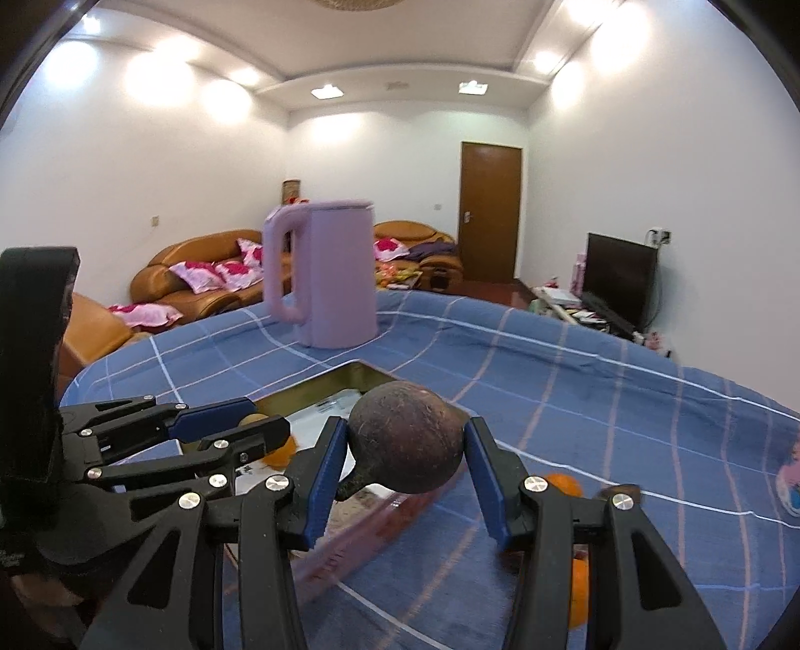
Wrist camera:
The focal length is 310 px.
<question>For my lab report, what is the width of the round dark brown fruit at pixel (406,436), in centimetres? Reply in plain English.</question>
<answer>The round dark brown fruit at pixel (406,436) is approximately 4 cm in width.</answer>
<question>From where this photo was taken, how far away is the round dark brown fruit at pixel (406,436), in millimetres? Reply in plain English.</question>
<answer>The round dark brown fruit at pixel (406,436) sits 103 mm from the camera.</answer>
